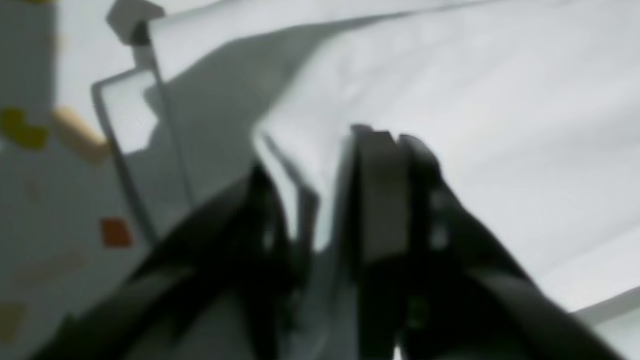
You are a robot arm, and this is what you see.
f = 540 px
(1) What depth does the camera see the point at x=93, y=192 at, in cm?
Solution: 15.0 cm.
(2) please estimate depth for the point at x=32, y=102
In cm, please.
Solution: 14.9 cm.
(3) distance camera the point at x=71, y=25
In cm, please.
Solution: 15.0 cm.
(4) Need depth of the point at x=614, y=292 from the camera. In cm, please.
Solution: 17.8 cm.
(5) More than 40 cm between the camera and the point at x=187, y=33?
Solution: No.
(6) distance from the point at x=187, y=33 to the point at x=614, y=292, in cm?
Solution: 15.8 cm.
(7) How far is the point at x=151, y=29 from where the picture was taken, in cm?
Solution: 15.1 cm.
